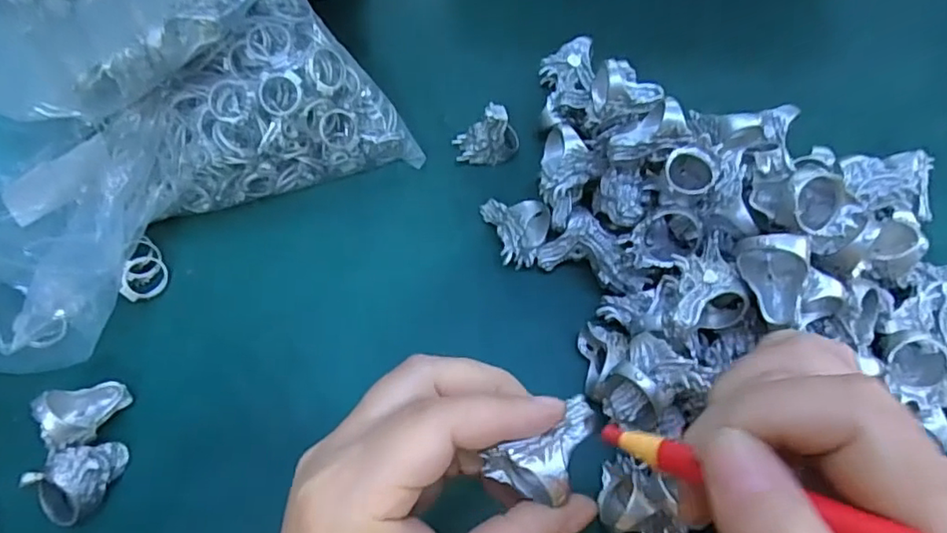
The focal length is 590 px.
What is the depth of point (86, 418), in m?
0.255
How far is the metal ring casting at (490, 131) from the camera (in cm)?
32.0
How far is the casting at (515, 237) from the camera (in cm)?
30.1
